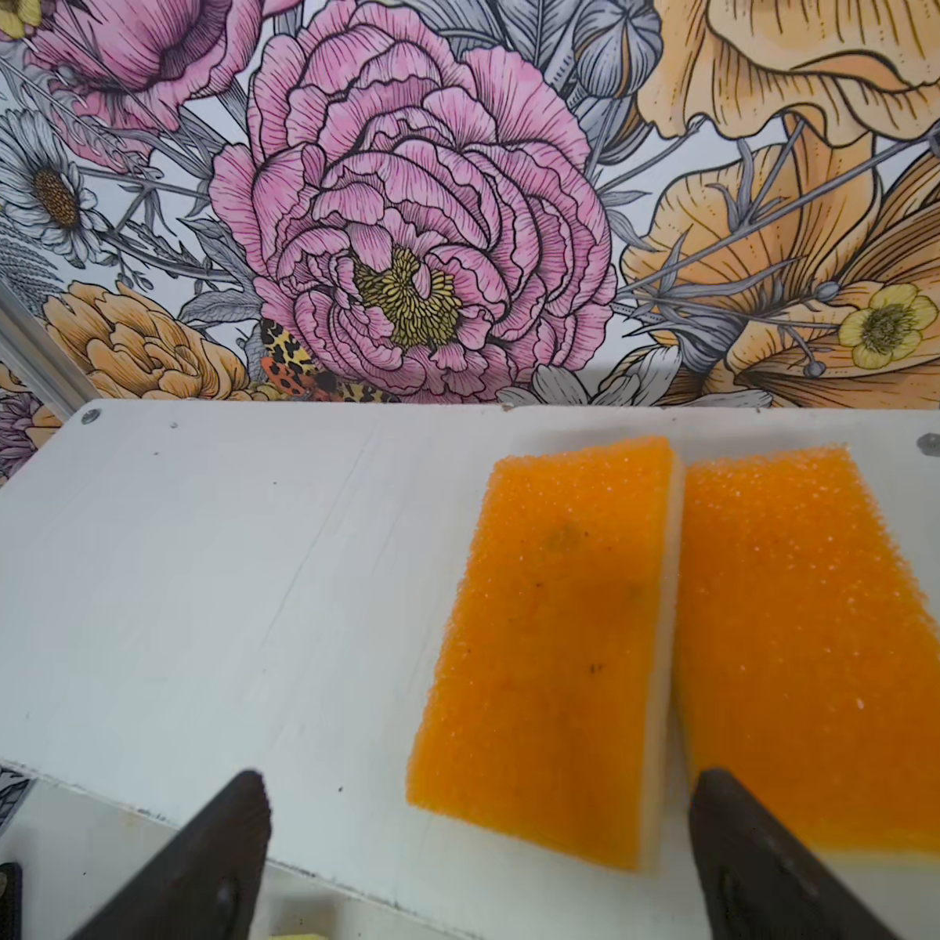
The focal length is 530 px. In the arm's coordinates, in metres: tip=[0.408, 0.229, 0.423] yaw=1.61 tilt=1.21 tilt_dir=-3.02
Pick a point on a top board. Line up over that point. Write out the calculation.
Top board: at (199, 589)
Spot straight below the gripper: (527, 870)
Error right in the image ≈ -0.142 m
Error up in the image ≈ 0.107 m
Image right, in the arm's axes = (cos(yaw), sin(yaw)) = (cos(1.61), sin(1.61)) = (-0.039, 0.999)
Image up, in the arm's axes = (-sin(yaw), cos(yaw)) = (-0.999, -0.039)
Move = error right · image right + error up · image up = -0.142 · (-0.039, 0.999) + 0.107 · (-0.999, -0.039) = (-0.101, -0.146) m
New position = tip + move = (0.408, 0.229) + (-0.101, -0.146) = (0.307, 0.083) m
Distance to move = √((-0.101)² + (-0.146)²) = 0.178 m
Lined up before the move (within 0.02 m)? 0.178 ≥ 0.02, so no
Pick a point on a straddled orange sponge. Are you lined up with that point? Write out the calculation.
Straddled orange sponge: at (544, 722)
Spot straight below the gripper: (527, 870)
Error right in the image ≈ 0.010 m
Error up in the image ≈ 0.030 m
Image right, in the arm's axes = (cos(yaw), sin(yaw)) = (cos(1.61), sin(1.61)) = (-0.039, 0.999)
Image up, in the arm's axes = (-sin(yaw), cos(yaw)) = (-0.999, -0.039)
Move = error right · image right + error up · image up = 0.010 · (-0.039, 0.999) + 0.030 · (-0.999, -0.039) = (-0.030, 0.009) m
New position = tip + move = (0.408, 0.229) + (-0.030, 0.009) = (0.378, 0.238) m
Distance to move = √((-0.030)² + 0.009²) = 0.031 m
Lined up (within 0.02 m)? 0.031 ≥ 0.02, so no
